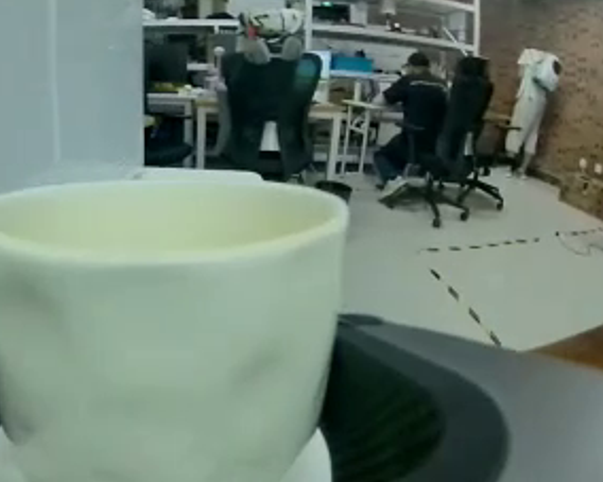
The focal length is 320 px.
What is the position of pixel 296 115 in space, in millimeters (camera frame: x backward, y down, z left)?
(-1634, -639, 0)

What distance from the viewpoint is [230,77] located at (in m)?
1.47

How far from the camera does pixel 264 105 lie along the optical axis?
1.53m

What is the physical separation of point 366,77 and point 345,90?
0.26 meters

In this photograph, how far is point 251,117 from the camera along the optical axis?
1.58 meters

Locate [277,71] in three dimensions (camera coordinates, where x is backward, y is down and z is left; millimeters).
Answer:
(-1420, -796, 71)

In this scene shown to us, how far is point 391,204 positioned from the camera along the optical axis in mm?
2700

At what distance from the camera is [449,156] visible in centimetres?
233.9

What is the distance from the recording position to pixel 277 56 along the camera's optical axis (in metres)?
1.36

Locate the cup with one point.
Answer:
(160, 345)

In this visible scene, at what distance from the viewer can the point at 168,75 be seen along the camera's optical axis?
7.406 ft

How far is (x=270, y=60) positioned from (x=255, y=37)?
0.429 feet

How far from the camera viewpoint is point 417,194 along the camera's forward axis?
268.8cm
